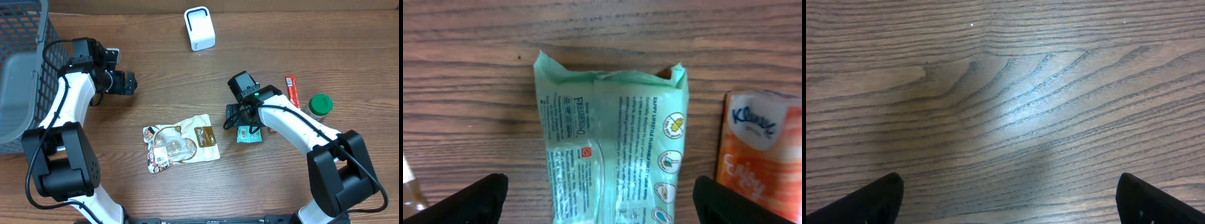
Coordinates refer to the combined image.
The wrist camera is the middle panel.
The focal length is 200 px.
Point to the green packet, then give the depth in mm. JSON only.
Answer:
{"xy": [611, 149], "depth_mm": 102}

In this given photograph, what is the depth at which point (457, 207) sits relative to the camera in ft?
0.214

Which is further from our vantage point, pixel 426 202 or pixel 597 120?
pixel 426 202

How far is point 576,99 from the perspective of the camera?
0.096 m

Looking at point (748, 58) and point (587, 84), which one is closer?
point (587, 84)

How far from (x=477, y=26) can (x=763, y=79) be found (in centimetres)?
16.9

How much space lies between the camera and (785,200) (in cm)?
8.5

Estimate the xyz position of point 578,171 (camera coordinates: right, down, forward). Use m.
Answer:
(-0.012, 0.031, 0.105)

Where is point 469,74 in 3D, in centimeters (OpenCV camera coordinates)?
(-7.4, -2.1, 11.3)

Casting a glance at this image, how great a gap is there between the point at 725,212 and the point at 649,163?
0.126ft

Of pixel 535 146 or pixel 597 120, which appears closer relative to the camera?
pixel 597 120

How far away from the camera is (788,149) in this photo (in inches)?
3.24

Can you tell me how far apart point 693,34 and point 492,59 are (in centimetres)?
11.4

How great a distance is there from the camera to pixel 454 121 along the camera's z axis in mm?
118

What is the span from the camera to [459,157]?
123 mm

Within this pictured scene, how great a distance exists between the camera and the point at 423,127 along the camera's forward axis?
0.387ft

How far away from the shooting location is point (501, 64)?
0.113 meters
